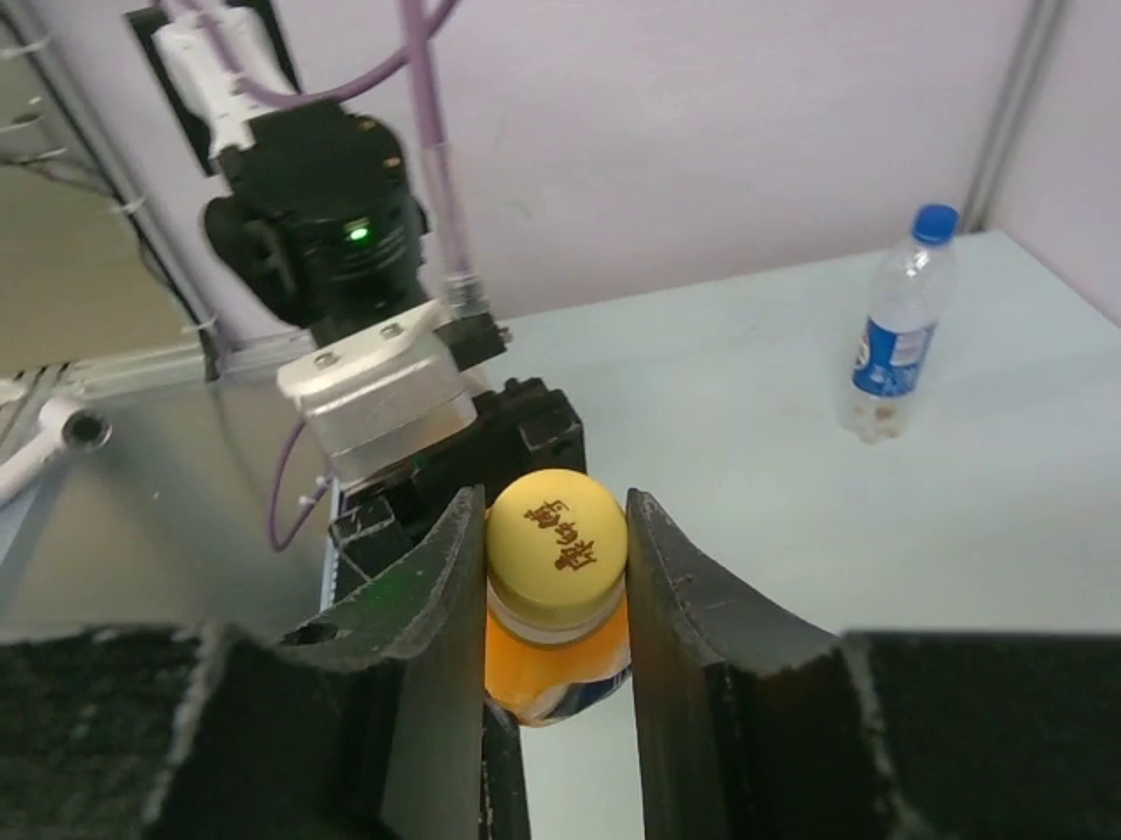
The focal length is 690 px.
Does reaching the bottle at (916, 279) with the camera take a longer move than reaching the yellow cap at (557, 524)? Yes
Imagine arms parked at each side of the frame. Which arm, right or left, would need to stretch less to reach the bottle at (916, 279)? Right
Which is nearer the left edge of the frame, the yellow cap at (557, 524) or the bottle at (916, 279)? The yellow cap
Pulled directly away from the camera, would the yellow cap at (557, 524) lead the way ahead of the bottle at (916, 279)? No
